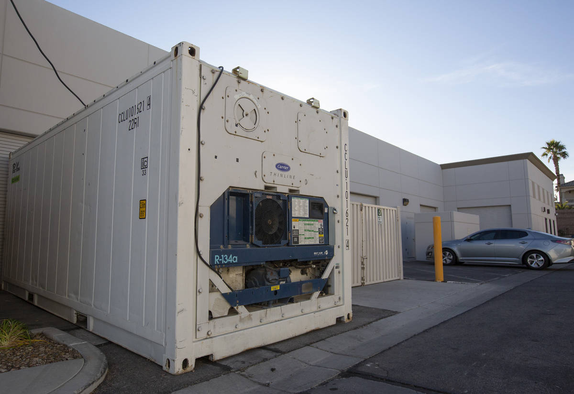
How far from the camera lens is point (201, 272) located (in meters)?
3.47

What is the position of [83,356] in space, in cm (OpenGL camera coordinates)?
(-189, -149, -343)

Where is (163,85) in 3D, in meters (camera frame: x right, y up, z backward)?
(-1.22, 1.10, -3.63)

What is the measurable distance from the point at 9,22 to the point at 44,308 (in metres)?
6.12

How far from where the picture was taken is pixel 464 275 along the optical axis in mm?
10742

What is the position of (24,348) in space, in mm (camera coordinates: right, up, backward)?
(-2600, -1498, -3639)

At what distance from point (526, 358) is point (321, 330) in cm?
222

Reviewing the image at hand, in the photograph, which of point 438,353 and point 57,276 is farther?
point 57,276

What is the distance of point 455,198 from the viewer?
80.1ft

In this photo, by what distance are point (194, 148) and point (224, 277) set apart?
1355 mm

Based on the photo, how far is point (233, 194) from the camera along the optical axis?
3.89 m

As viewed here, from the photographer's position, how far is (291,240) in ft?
14.2

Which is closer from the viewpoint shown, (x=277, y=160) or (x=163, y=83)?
(x=163, y=83)

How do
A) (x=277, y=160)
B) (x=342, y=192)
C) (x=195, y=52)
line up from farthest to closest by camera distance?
(x=342, y=192)
(x=277, y=160)
(x=195, y=52)

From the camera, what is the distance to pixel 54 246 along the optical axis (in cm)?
554

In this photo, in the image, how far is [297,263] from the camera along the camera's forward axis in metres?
4.57

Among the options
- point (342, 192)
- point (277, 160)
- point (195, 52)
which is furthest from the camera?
point (342, 192)

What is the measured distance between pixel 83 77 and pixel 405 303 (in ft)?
28.8

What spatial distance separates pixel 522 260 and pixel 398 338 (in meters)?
10.2

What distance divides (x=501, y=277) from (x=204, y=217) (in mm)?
9791

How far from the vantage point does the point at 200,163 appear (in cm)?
351

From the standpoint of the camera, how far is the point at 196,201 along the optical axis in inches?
136

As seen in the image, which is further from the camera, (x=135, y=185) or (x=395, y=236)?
(x=395, y=236)
